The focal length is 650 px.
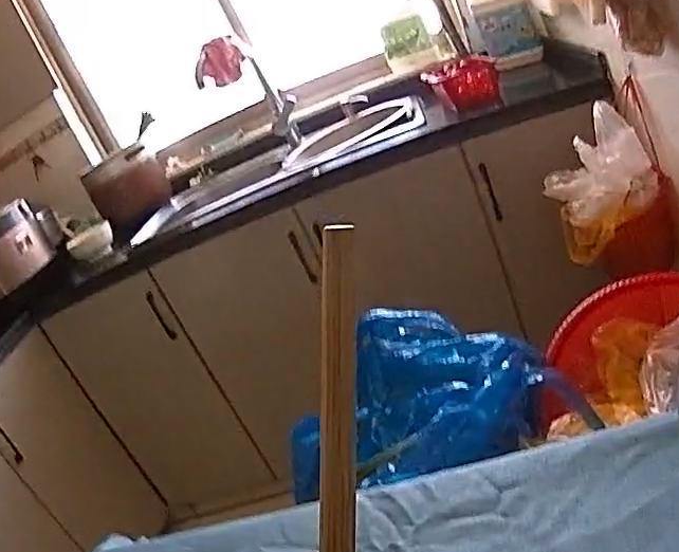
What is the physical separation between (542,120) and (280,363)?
0.801 metres

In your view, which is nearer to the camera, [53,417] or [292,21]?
[53,417]

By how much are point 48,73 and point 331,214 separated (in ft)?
3.497

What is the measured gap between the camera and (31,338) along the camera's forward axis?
1459 mm

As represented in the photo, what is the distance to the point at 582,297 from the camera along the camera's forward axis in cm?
137.7

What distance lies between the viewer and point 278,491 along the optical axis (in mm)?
1676

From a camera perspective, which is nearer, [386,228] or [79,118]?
[386,228]

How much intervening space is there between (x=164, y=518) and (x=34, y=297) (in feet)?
2.388

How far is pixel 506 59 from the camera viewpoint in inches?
60.99

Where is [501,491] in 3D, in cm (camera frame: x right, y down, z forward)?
(12.4, 15.9, 46.0)

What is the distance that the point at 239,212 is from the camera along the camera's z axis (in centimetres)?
136.7

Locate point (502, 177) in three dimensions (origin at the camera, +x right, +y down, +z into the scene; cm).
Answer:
(32.9, -21.0, 129.5)

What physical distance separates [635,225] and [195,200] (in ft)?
3.495

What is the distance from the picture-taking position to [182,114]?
1918mm

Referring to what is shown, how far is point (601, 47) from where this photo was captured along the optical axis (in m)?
1.162

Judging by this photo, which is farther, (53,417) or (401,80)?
(401,80)

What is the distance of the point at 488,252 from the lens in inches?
53.52

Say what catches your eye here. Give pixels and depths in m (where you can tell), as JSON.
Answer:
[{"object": "grey cabinets", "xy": [232, 324], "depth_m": 1.478}, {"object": "sink", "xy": [327, 139]}, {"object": "red basin", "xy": [644, 324], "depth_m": 0.812}, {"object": "blue plastic bag", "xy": [433, 398], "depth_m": 0.708}, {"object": "chopstick", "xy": [335, 429]}]
